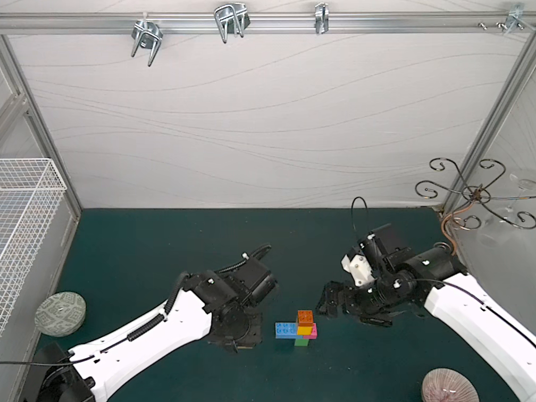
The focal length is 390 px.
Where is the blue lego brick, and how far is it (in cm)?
(281, 330), 90.7 cm
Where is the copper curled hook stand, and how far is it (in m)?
(484, 191), 0.830 m
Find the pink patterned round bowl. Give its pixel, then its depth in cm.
(448, 394), 85.0 cm
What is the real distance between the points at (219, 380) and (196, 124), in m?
0.66
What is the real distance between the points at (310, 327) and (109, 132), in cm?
73.7
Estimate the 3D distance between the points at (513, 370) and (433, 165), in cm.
54.9
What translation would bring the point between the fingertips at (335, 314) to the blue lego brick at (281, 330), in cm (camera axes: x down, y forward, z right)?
5.7, 11.1, -10.2
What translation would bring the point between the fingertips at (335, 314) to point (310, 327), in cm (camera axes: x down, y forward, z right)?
4.2, 7.5, -3.9
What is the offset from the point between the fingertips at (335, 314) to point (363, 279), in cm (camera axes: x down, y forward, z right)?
-7.7, -7.0, 3.7
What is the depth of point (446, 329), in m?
0.54
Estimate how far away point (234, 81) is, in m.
0.94
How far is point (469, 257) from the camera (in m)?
1.17
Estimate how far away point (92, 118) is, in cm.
102.0
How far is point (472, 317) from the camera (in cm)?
49.8
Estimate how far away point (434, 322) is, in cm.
55.2
